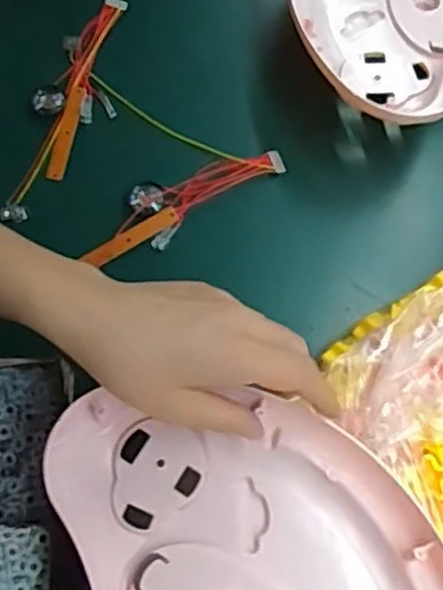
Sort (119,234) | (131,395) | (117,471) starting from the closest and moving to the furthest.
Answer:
(131,395)
(117,471)
(119,234)

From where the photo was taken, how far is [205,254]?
21.19 inches

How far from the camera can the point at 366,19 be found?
1.836 feet

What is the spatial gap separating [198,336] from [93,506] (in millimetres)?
119

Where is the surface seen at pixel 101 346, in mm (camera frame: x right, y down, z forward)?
(-64, 27, 374)

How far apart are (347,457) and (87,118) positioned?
318mm

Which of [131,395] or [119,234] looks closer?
[131,395]

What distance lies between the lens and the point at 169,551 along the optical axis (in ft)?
1.332

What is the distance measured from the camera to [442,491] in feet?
1.493

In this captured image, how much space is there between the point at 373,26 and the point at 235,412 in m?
0.336

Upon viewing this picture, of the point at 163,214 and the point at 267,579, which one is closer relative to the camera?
the point at 267,579

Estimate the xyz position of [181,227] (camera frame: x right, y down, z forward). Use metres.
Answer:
(-0.030, -0.051, 0.523)

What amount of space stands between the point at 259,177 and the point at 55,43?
0.674 feet

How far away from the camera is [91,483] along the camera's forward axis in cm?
40.9

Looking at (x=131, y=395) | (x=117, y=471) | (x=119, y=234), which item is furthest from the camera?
(x=119, y=234)

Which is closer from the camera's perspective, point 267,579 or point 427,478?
point 267,579

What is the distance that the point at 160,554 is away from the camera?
0.404m

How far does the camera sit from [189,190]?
0.525 metres

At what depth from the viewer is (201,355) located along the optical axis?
0.377 meters

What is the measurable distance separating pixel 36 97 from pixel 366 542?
393 mm

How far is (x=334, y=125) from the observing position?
0.599 metres

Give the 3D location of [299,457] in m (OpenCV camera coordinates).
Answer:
(0.046, 0.096, 0.430)

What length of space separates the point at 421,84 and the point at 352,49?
0.060 metres
